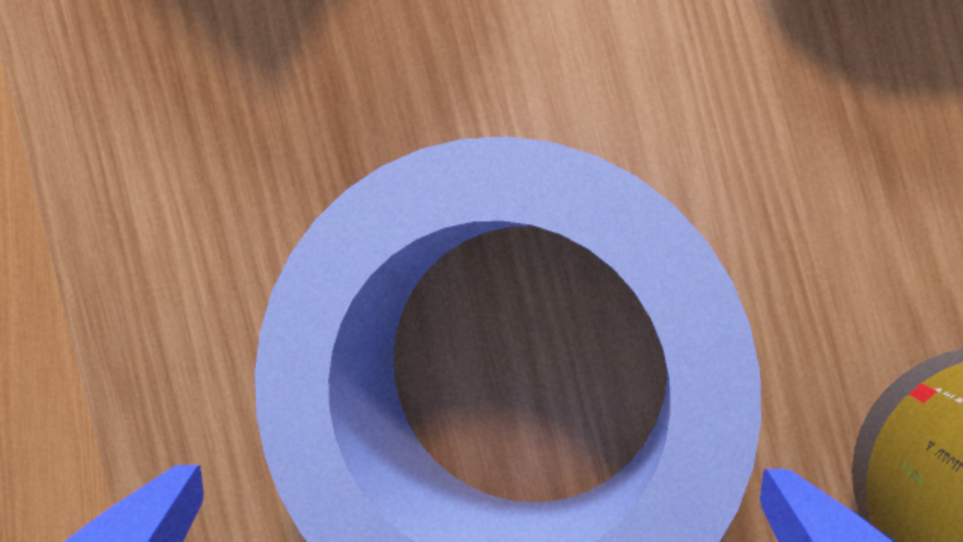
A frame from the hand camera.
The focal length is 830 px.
aim check on the roll of tape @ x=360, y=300, tolerance 44 mm
=> Yes.
Should the jaws be shifted right to match up with pixel x=205, y=208?
=> No.
How far should the hand move laterally to line up with pixel x=349, y=121 in millimetres?
=> Left: 38 mm.
How far do I need to slide sideways to line up with pixel x=626, y=518 in millimetres?
=> Right: 31 mm.
